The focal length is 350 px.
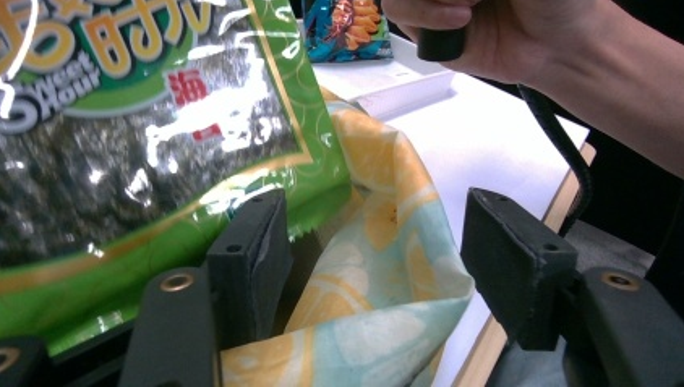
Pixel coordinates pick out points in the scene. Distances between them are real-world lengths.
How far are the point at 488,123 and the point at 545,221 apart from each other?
17.9 cm

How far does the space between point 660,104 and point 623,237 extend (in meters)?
1.493

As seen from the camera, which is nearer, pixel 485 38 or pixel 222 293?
pixel 222 293

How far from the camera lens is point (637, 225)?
1305 mm

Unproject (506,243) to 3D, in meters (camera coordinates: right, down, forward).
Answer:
(0.038, 0.011, 0.080)

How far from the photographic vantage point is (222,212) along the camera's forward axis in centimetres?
13.2

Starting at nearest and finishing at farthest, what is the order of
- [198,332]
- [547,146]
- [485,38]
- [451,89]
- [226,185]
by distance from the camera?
[198,332]
[226,185]
[485,38]
[547,146]
[451,89]

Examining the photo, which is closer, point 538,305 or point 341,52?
point 538,305

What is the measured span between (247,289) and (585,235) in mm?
1674

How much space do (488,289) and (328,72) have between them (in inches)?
16.85

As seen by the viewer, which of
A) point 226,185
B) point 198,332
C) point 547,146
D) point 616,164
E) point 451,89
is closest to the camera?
point 198,332

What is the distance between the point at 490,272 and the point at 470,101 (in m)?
0.465

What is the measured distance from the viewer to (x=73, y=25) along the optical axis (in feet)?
0.384

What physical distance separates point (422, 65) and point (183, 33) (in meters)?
0.455

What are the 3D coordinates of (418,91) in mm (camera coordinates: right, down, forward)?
(95, -126, 434)

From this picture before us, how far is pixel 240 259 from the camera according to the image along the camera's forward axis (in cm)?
6.9

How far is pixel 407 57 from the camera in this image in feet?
1.788

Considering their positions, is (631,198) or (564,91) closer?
(564,91)

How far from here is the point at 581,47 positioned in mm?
175

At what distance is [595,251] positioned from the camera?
1356 mm

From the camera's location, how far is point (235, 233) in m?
0.078

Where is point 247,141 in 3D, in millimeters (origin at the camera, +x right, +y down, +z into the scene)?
(-39, -22, 146)

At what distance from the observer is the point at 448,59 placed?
18.2 cm
